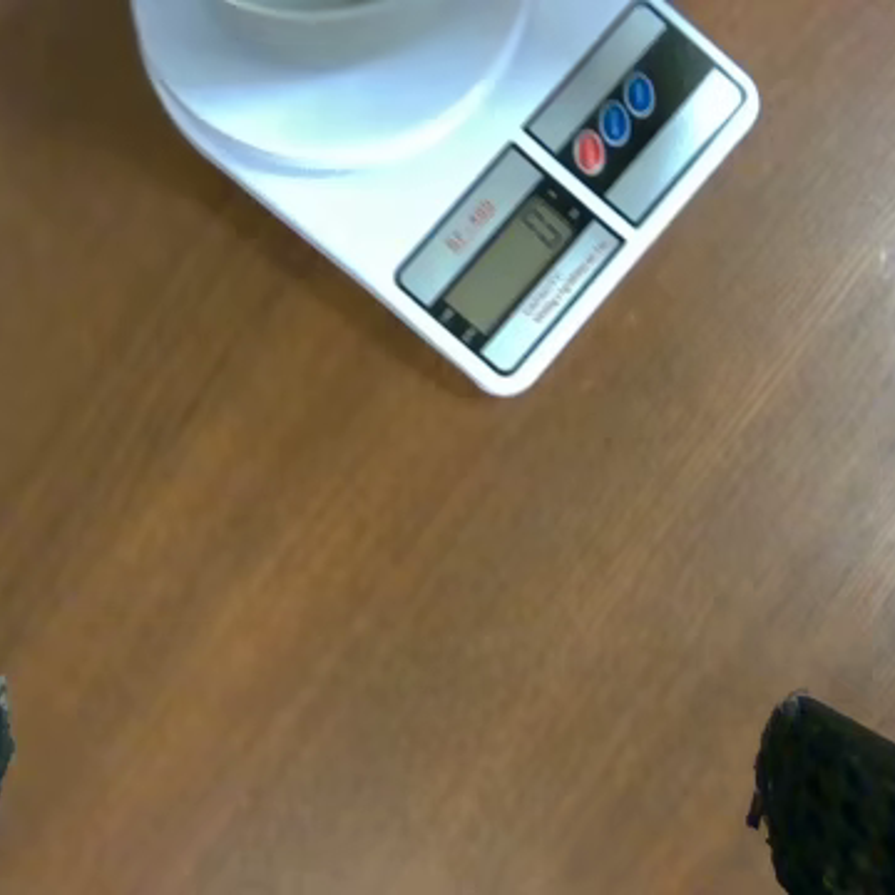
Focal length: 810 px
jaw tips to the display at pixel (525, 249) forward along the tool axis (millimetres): 223
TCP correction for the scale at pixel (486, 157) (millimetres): 33 right and 38 up
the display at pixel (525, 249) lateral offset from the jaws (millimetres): 47 right
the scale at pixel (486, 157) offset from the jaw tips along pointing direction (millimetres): 238
